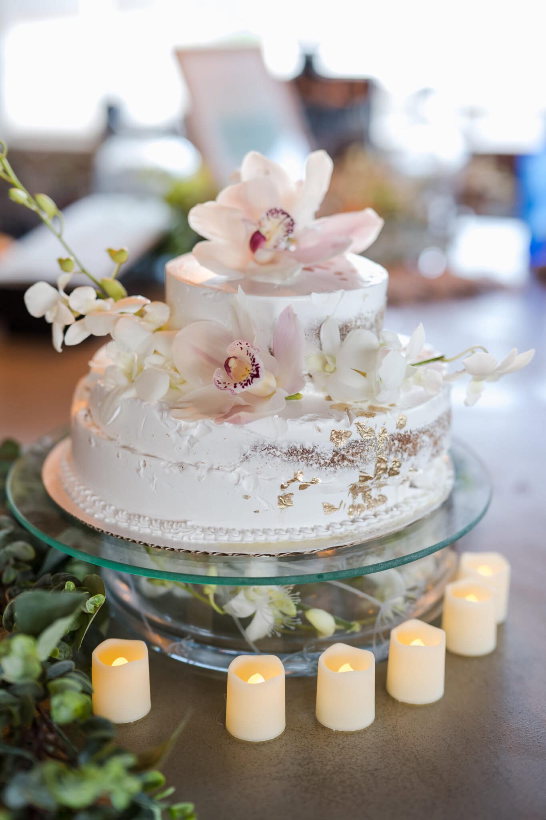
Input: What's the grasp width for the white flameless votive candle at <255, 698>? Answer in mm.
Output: 35
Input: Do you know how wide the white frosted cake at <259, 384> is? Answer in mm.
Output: 230
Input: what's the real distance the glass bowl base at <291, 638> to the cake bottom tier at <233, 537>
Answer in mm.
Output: 97
